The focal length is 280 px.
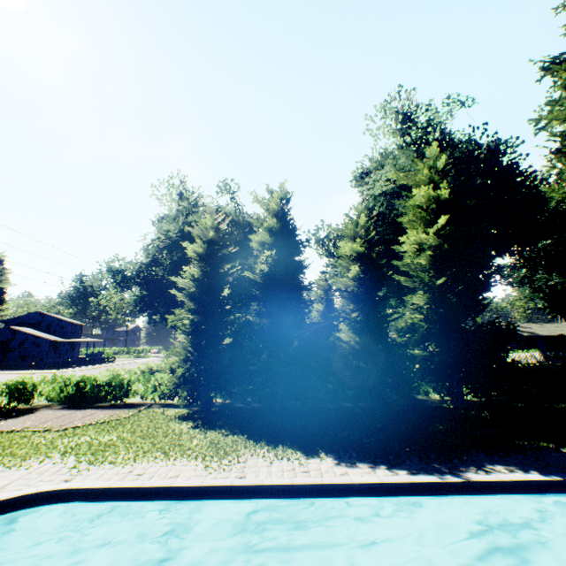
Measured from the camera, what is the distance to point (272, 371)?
16109 millimetres

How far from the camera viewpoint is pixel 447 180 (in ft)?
63.2

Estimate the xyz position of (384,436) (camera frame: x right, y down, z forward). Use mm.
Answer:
(4151, 6290, 11602)

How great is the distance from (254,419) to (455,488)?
9.00 meters

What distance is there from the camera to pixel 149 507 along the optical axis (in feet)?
25.3

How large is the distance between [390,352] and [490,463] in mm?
6904

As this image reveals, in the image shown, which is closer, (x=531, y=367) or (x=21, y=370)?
(x=531, y=367)

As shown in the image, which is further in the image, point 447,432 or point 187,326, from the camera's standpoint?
point 187,326

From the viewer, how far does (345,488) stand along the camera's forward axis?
25.8ft

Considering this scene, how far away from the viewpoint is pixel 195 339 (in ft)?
53.6

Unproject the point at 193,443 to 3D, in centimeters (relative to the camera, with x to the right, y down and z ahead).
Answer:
(-348, 622, 1097)

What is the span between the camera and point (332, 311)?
65.6 m

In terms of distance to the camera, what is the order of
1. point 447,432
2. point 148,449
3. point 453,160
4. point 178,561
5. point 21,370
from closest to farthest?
1. point 178,561
2. point 148,449
3. point 447,432
4. point 453,160
5. point 21,370

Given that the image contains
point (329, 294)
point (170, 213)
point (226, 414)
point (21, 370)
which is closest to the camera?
point (226, 414)

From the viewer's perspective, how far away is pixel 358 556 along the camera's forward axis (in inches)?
297

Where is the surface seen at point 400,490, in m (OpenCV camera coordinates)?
(3.26, 5.77, 7.87)

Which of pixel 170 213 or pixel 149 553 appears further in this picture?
pixel 170 213

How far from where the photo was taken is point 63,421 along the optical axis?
14375 millimetres

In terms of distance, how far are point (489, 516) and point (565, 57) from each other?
22201 millimetres

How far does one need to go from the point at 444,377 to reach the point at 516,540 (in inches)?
310

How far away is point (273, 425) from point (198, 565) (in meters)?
5.94

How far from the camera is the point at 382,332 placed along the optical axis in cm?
1573

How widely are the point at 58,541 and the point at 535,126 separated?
28671mm
